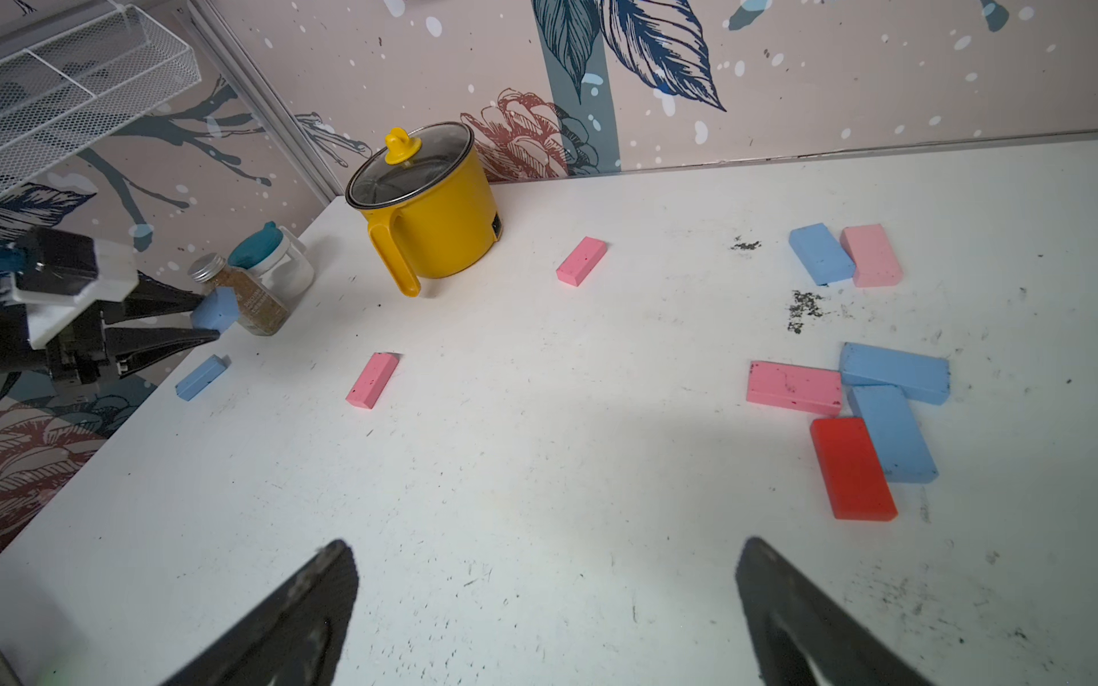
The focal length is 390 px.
### how wide is the pink block near (794, 387), more than 0.064 m? Write 1 for yes and 0 for no.
0

### Let me check the distance from the blue block near (894, 373) to the pink block near (794, 387). Measure in m.
About 0.066 m.

### What's the z-distance of the red block near (852, 468) from the camera, in m?
About 0.252 m.

### Could you estimate how far the blue block near (894, 373) is from the camera, in m?
About 0.278 m.

### Depth comparison between the teal-lidded jar and the pink block near (794, 387): which is farther?
The teal-lidded jar.

